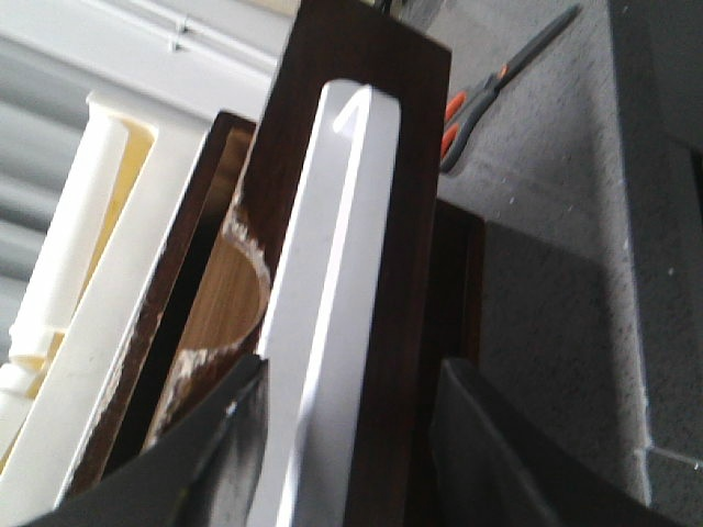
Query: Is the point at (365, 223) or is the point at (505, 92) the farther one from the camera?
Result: The point at (505, 92).
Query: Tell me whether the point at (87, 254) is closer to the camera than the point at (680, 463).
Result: No.
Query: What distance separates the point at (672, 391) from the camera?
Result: About 24.2 cm.
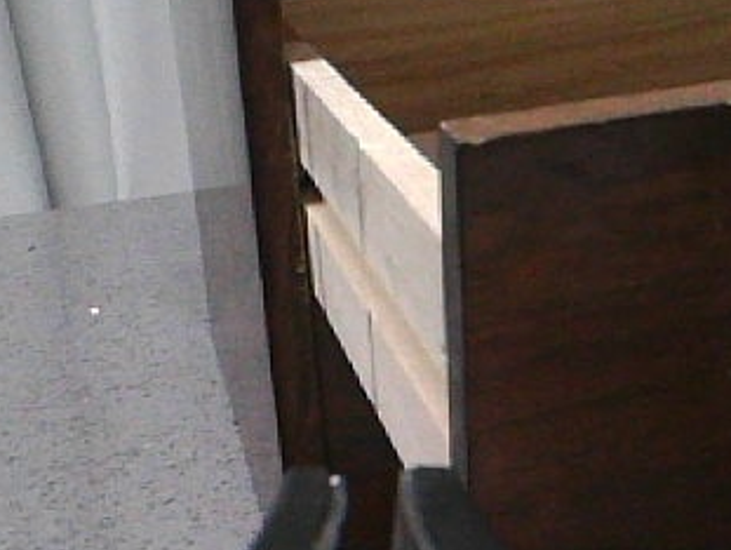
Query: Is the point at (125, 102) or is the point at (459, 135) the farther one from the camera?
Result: The point at (125, 102).
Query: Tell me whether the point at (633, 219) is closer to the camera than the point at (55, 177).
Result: Yes.
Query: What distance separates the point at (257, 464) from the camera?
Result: About 41.1 cm.
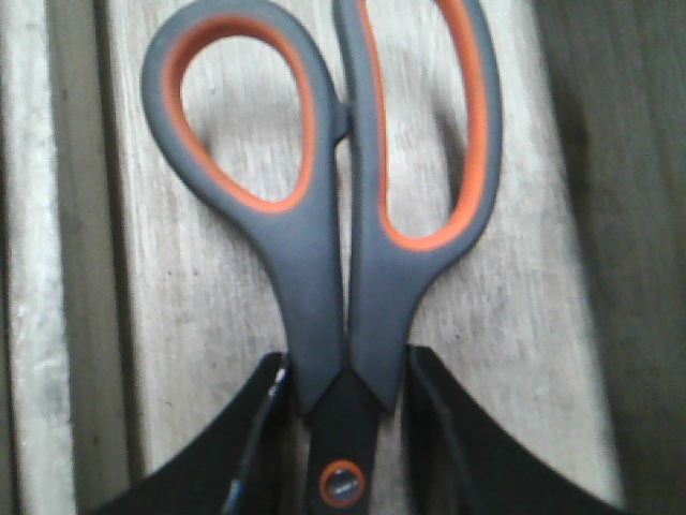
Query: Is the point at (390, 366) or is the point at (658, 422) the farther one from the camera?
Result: The point at (658, 422).
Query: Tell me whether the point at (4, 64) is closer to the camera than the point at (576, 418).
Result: Yes.
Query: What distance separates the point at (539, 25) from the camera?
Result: About 15.9 cm.
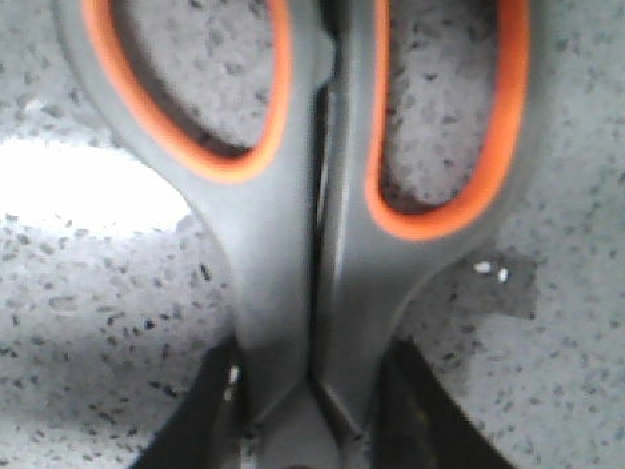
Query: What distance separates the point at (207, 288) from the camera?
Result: About 12.2 cm.
